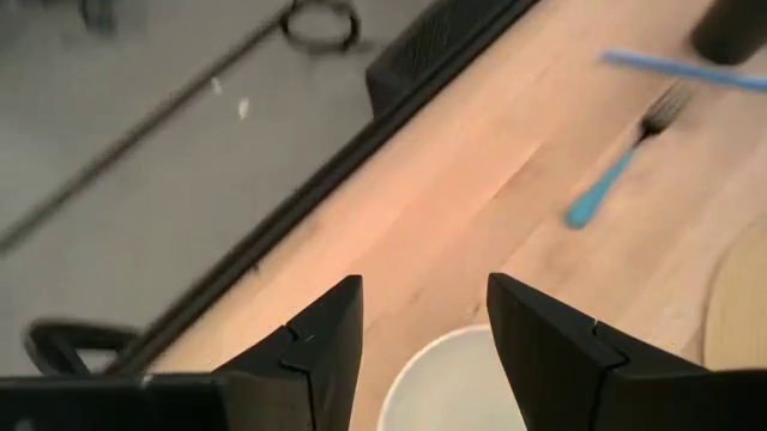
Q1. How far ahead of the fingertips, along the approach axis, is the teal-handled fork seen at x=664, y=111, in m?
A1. 0.280 meters

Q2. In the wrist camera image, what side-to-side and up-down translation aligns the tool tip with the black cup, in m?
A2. right by 0.305 meters, up by 0.098 meters

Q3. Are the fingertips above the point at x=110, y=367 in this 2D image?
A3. yes

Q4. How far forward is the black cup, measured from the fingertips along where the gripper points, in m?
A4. 0.295 meters

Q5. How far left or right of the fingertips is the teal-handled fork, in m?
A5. right by 0.251 meters

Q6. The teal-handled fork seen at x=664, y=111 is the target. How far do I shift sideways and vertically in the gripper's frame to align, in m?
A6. right by 0.251 meters, up by 0.027 meters

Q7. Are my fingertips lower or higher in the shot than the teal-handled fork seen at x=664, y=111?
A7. lower

